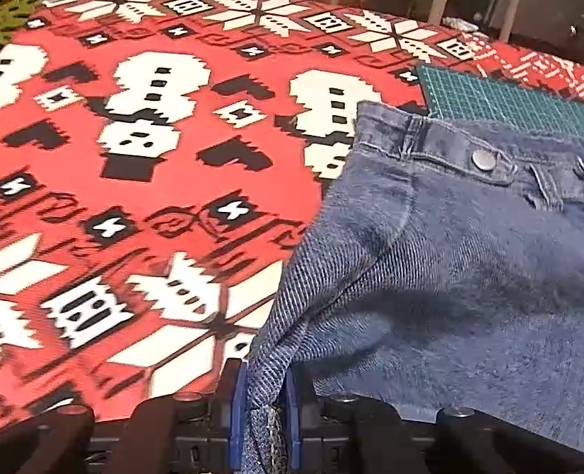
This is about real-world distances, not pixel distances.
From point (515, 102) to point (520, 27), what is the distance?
4.904 ft

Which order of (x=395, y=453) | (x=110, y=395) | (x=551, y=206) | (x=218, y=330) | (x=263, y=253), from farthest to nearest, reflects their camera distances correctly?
(x=551, y=206), (x=263, y=253), (x=218, y=330), (x=110, y=395), (x=395, y=453)

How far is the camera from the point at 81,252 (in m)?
0.257

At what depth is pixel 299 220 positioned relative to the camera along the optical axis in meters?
0.295

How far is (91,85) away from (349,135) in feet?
0.611

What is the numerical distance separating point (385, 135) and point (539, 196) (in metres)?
0.110

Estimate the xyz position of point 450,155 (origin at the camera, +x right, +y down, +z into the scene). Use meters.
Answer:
(0.102, -0.053, 0.328)

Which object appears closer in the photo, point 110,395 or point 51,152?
point 110,395

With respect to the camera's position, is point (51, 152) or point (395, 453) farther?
point (51, 152)

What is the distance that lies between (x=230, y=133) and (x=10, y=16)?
4.337 feet

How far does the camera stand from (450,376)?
8.63 inches

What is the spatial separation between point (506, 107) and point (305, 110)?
0.183 metres

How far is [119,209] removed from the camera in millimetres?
280

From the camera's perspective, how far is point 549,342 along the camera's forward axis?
0.239 metres

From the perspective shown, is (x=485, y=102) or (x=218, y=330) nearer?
(x=218, y=330)

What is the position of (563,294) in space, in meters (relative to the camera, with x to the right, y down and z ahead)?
(0.143, 0.029, 0.250)

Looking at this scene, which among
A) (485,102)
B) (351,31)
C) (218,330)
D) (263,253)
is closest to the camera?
(218,330)

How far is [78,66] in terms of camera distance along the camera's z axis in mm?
363

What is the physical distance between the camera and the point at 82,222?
26.9 cm

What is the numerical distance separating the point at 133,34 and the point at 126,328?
275 millimetres

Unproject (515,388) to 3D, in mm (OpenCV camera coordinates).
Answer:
(103, 69, 220)

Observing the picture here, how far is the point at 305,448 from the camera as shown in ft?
0.316

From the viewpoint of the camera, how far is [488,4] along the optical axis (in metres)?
1.593
